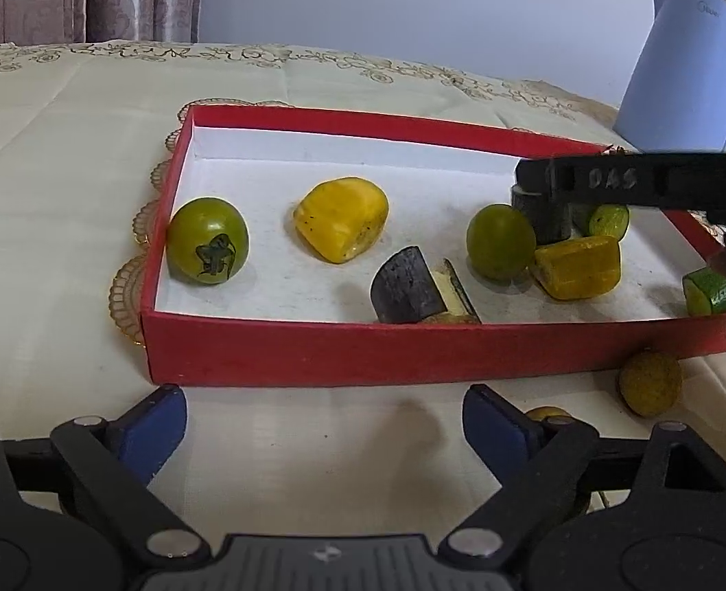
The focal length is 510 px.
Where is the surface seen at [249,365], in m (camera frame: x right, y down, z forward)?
(-0.036, 0.023, 0.162)

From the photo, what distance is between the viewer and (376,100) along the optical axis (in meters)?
0.451

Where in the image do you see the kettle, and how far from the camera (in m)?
[698, 77], 0.467 m

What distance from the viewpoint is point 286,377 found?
17.0cm

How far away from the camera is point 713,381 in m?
0.221

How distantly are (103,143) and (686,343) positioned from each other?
14.29 inches

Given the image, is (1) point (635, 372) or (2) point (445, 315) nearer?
(2) point (445, 315)

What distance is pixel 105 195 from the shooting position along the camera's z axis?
25.1cm

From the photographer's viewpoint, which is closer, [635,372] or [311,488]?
[311,488]

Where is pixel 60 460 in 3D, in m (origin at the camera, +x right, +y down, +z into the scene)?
(-0.054, 0.031, 0.078)

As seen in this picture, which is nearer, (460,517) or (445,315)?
(460,517)

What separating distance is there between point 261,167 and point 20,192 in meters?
0.145

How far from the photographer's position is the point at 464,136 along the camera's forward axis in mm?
332

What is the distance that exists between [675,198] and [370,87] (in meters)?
0.377

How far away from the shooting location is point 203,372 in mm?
162

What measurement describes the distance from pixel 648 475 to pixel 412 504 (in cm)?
9.1

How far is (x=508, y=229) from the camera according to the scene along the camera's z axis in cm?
23.5

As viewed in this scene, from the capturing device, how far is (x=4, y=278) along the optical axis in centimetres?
18.5
